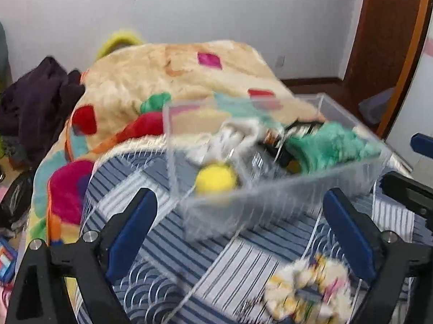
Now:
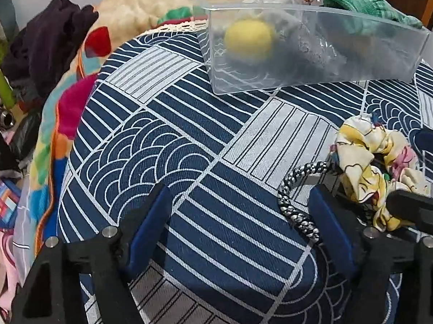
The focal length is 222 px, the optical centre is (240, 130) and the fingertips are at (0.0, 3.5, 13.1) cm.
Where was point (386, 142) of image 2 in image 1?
[316, 277]
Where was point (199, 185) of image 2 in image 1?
[178, 311]
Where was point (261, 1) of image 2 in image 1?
[228, 143]
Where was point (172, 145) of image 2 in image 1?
[158, 283]
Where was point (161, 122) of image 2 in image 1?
[148, 263]
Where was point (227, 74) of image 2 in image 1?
[197, 218]
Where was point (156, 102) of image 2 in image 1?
[143, 244]
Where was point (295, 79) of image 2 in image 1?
[253, 221]
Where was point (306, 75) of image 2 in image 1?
[264, 217]
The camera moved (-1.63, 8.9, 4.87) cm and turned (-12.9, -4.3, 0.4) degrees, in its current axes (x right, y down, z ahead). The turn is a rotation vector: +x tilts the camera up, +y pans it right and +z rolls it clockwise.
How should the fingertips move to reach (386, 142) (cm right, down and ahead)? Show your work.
Match in image 1: (316, 277)
Lens distortion: too large to triangulate
Estimated depth ≈ 11.6 cm
Right of the camera ≈ 9.1 cm
Down from the camera ≈ 0.7 cm
Offset = (right, down, depth) − fingertips = (9.1, 0.7, 11.6) − (0.0, 3.5, 13.1) = (9.1, -2.8, -1.5) cm
Between the fingers? no
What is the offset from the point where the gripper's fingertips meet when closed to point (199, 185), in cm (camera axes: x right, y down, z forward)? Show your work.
Match in image 1: (178, 311)
Lens distortion: too large to triangulate
Estimated depth ≈ 12.2 cm
Right of the camera ≈ -2.3 cm
Down from the camera ≈ 3.2 cm
Offset = (right, down, depth) − fingertips = (-2.3, 3.2, 12.2) − (0.0, 3.5, 13.1) = (-2.3, -0.3, -0.9) cm
Between the fingers? maybe
